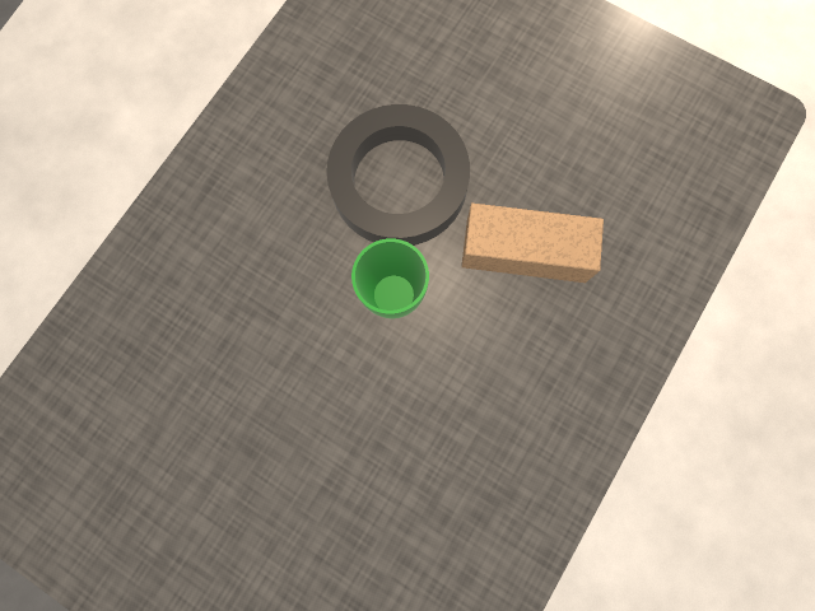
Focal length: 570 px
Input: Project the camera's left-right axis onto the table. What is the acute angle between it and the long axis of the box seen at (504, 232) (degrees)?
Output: 8 degrees.
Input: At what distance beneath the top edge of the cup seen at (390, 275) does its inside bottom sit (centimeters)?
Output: 6.1cm.
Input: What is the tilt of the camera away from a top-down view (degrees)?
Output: 12 degrees.
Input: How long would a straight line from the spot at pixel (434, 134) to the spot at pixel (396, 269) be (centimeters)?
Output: 11.6cm.
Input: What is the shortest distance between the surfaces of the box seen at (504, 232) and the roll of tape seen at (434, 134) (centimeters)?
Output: 0.9cm.
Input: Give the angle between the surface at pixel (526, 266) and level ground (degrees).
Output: 88 degrees.
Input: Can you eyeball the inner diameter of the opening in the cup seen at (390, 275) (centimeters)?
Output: 5.0cm.
